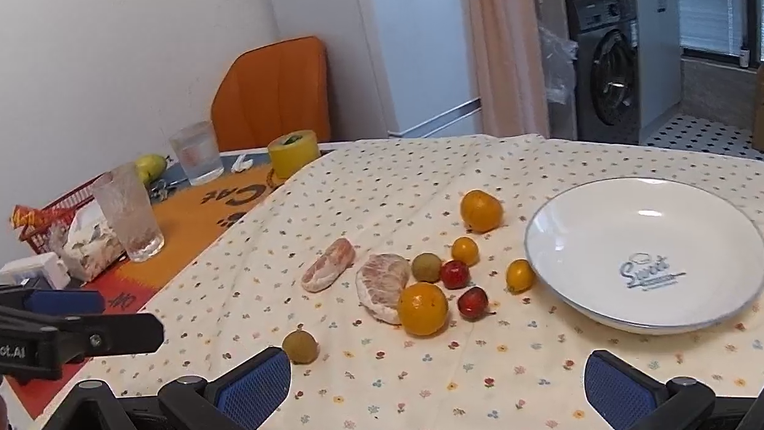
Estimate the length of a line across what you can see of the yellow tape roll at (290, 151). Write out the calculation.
Actual span ≈ 7.9 cm
Edge pixels: (271, 163), (317, 142)
Span in pixels = √((317 - 271)² + (163 - 142)²) = 51 px
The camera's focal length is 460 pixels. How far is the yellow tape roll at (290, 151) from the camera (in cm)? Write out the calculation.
Depth = focal length × actual span / span in pixels = 460 × 7.9 / 51 = 71.3 cm
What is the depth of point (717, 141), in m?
2.17
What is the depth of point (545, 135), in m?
1.50
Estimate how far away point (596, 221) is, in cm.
41.6
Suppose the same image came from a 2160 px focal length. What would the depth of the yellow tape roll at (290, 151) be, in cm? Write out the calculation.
Depth = focal length × actual span / span in pixels = 2160 × 7.9 / 51 = 334.6 cm
